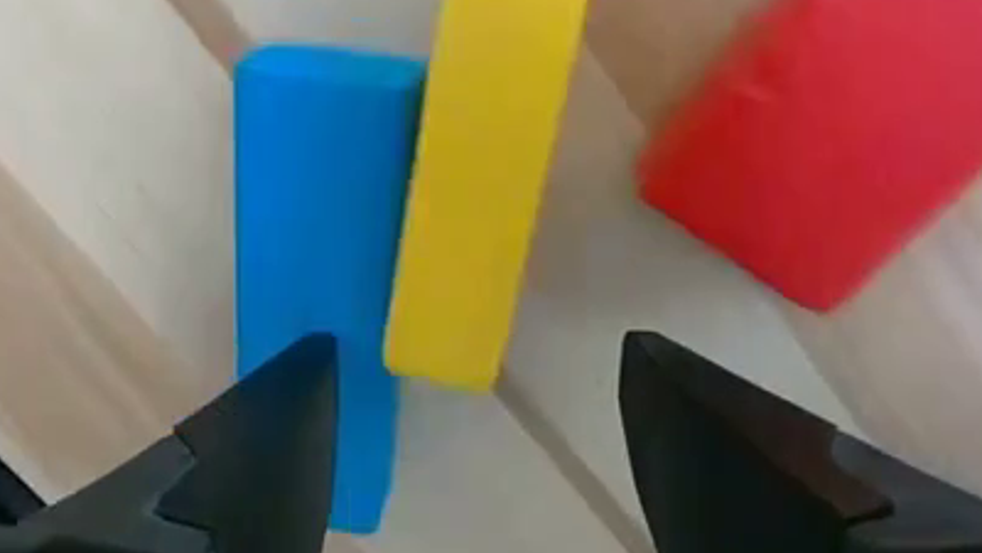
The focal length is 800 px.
**Question:** Compared with the right side of the image, does the left side show more or less of the blue block at (317, 254)?
**Answer:** More.

**Question:** If the gripper's shell got scuffed by the red block at (894, 79), which side, left or right in the camera's view, would the scuff least likely be on?
**Answer:** Left.

**Question:** If the blue block at (317, 254) were spun around to face directly away from the red block at (894, 79), which side of the picture would it be facing, right or left?
**Answer:** Left.

